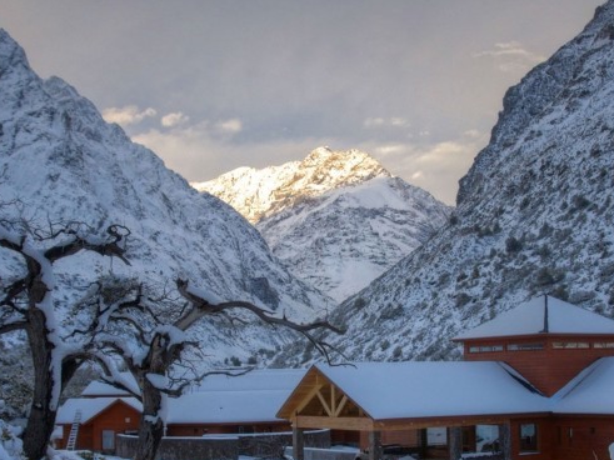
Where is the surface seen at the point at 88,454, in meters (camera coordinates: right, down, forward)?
(-10.53, 10.87, 33.25)

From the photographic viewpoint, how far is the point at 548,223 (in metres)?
61.2

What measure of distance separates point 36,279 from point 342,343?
61.5m

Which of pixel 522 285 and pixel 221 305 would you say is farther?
pixel 522 285

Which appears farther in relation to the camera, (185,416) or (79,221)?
(185,416)

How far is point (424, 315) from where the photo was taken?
2406 inches

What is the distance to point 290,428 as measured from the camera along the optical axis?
137 feet

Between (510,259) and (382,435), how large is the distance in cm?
3145

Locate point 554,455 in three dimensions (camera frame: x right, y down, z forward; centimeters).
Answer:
(1072, 975, 2877)

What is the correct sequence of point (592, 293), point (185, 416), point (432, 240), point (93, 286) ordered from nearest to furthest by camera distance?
point (93, 286) → point (185, 416) → point (592, 293) → point (432, 240)

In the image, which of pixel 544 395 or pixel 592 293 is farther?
pixel 592 293

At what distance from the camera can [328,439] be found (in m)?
38.8

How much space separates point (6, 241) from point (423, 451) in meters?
26.8

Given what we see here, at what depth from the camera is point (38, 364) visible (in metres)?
9.29

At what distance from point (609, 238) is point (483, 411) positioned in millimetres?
32152

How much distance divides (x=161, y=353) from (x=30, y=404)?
2.20 metres

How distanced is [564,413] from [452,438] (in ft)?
16.1

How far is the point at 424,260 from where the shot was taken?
72042 millimetres

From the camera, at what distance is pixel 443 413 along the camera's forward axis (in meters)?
27.3

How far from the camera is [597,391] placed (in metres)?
28.0

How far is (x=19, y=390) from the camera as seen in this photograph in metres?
11.3

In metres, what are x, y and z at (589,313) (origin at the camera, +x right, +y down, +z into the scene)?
(13.68, 4.03, 32.72)

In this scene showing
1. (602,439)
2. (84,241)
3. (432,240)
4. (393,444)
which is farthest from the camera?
(432,240)
